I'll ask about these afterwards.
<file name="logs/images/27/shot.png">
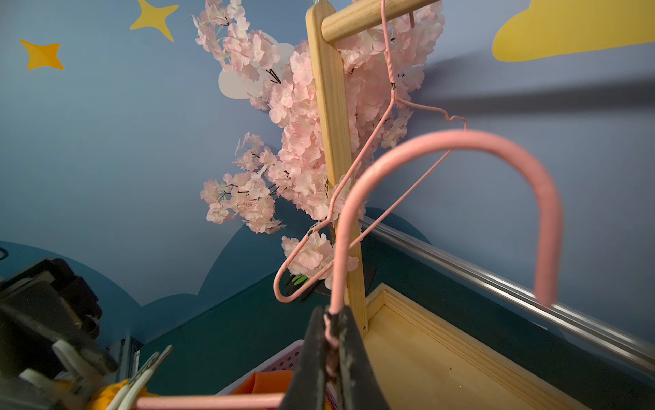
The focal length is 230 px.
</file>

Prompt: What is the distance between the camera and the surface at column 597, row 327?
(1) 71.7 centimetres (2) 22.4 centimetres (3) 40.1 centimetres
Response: (3)

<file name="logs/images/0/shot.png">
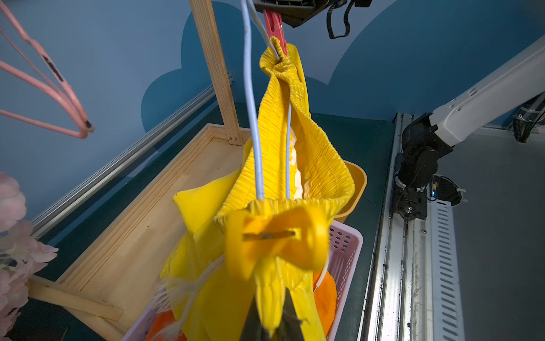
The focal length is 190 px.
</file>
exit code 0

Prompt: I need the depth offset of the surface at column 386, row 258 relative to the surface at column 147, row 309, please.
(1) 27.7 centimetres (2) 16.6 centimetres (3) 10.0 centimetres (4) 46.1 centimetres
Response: (3)

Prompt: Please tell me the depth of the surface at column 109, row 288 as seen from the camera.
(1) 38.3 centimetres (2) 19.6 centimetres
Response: (1)

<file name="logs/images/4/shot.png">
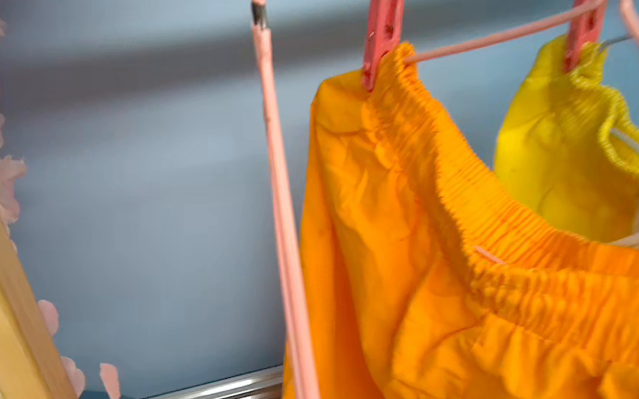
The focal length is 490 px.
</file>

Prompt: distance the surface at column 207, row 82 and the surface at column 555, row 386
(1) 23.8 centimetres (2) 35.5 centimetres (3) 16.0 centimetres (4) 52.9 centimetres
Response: (2)

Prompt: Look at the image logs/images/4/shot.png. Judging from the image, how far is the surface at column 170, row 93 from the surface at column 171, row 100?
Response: 0.5 centimetres.

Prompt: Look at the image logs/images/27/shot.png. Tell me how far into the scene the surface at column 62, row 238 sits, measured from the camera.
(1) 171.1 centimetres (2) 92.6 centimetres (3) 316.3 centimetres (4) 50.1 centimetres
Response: (4)

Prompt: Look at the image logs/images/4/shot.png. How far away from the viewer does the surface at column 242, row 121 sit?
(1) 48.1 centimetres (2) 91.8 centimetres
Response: (1)

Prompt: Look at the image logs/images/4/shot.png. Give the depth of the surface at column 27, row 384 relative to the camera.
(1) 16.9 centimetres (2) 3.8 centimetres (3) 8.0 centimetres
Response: (1)

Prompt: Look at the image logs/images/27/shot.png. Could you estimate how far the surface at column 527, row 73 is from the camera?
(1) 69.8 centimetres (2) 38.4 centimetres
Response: (2)

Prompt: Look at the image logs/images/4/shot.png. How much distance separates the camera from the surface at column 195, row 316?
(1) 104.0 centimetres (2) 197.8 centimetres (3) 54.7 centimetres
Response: (3)

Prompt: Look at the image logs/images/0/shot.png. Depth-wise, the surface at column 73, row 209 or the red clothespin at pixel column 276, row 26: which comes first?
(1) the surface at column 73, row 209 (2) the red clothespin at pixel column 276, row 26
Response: (2)

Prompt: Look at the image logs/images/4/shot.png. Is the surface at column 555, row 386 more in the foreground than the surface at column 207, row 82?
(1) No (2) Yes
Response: (2)

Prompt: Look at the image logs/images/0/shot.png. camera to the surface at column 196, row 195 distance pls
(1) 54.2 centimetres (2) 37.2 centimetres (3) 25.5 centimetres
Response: (3)

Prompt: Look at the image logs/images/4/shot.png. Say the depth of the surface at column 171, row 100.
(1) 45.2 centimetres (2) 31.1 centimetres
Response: (1)

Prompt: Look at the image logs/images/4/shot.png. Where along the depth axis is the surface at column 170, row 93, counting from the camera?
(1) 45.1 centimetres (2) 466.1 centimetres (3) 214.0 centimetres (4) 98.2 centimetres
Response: (1)

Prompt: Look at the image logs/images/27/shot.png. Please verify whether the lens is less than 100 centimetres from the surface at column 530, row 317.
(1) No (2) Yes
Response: (2)

